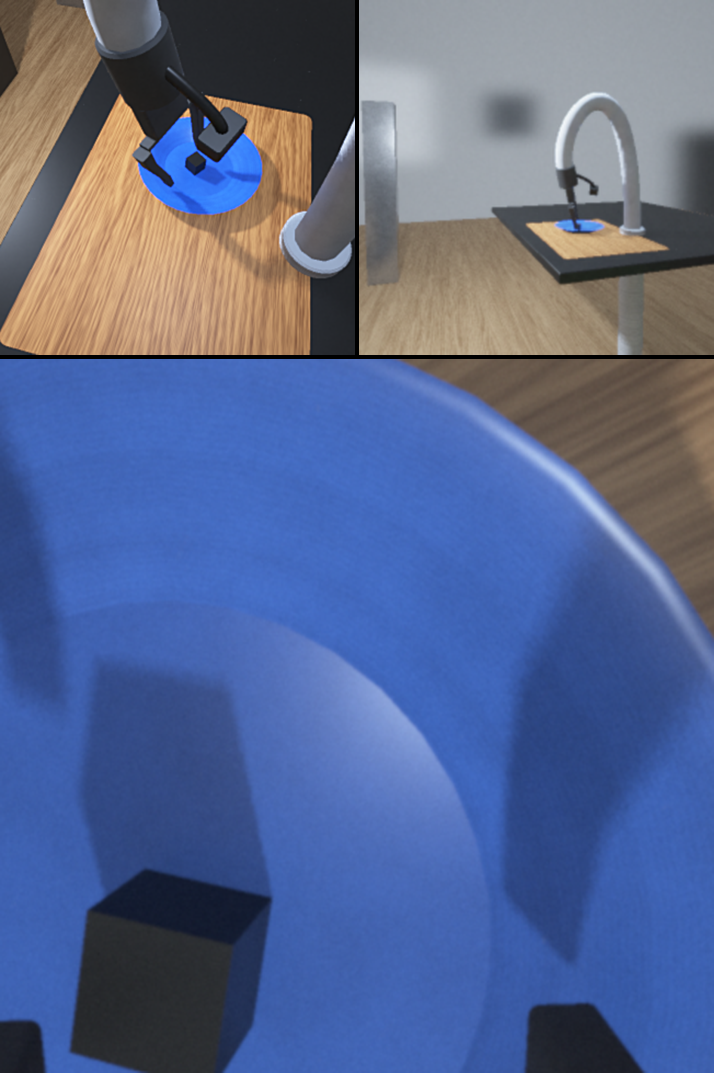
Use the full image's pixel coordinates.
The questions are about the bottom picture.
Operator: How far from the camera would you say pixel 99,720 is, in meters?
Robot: about 0.16 m
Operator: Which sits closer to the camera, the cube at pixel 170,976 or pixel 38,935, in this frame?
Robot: the cube at pixel 170,976
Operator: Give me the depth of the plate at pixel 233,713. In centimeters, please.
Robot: about 15 cm
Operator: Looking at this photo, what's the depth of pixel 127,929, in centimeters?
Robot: about 14 cm
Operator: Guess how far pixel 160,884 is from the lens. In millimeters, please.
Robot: about 152 mm
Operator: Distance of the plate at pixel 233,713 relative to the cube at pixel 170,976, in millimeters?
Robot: about 42 mm
